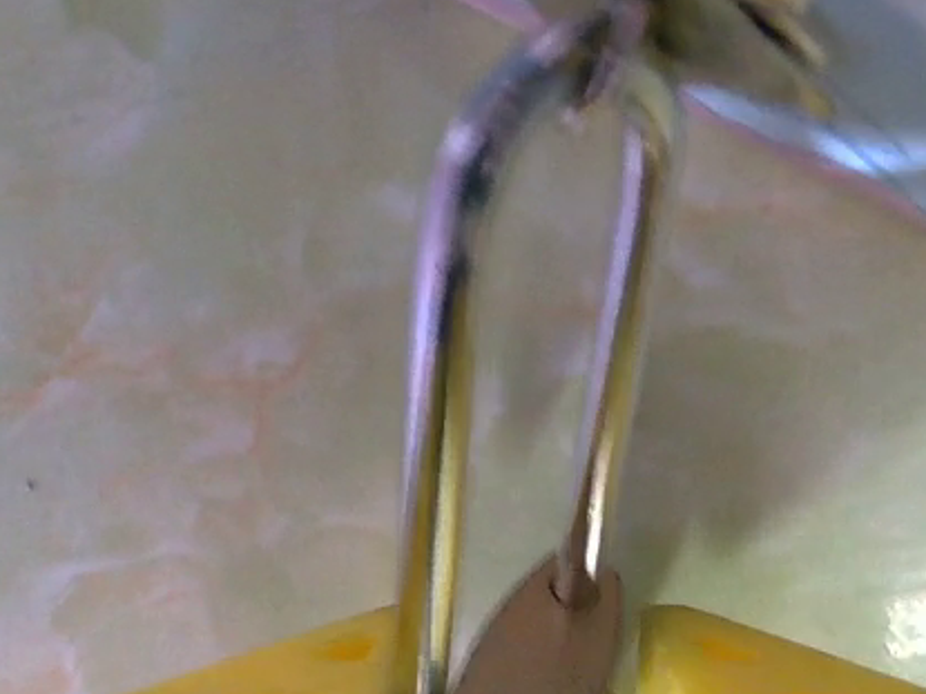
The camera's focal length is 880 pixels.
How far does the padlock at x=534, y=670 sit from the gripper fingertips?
~12 millimeters.

